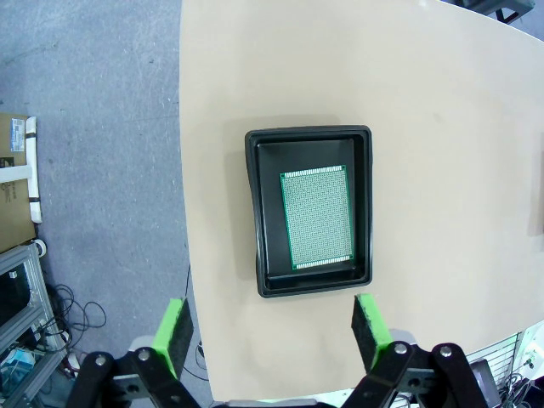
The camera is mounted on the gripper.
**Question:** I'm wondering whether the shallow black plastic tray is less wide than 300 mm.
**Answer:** Yes

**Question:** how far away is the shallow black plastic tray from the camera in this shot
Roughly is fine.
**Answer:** I'd say 318 mm.

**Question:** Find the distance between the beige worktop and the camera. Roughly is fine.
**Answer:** Estimated at 363 mm.

